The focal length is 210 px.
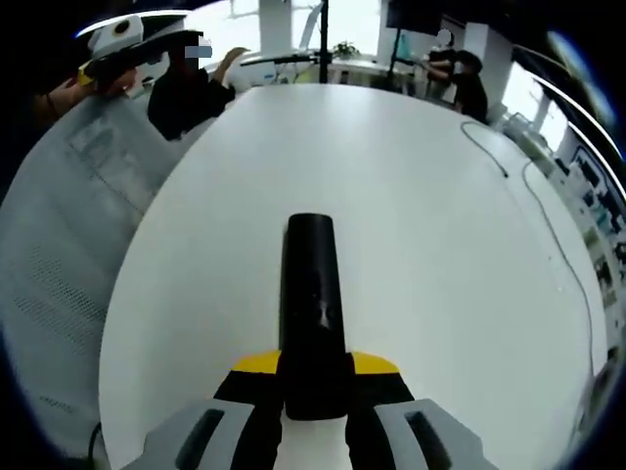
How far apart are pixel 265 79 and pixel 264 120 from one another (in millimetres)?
4253

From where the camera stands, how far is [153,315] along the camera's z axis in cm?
13.1

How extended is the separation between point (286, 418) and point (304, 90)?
68.4 centimetres

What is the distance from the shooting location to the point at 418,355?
0.400ft

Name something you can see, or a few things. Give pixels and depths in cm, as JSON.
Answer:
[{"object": "black remote control", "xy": [311, 284], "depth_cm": 12.9}, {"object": "white table", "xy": [440, 255], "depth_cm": 16.8}]

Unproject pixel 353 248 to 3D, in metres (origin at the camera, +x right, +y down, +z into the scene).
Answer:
(0.033, -0.005, 0.170)

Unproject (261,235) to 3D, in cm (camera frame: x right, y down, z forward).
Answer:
(-4.5, -1.6, 17.5)

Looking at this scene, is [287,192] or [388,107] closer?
[287,192]

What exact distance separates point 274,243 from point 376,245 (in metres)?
0.086

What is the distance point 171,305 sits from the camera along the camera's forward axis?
0.137 meters

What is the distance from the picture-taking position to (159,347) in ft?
0.387

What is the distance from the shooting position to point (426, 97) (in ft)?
5.020

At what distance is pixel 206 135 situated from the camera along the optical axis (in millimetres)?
297

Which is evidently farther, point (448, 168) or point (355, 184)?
point (448, 168)

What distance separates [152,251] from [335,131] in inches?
12.08

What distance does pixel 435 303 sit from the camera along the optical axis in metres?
0.143

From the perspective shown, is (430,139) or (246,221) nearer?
(246,221)

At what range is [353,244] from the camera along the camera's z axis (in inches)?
6.77
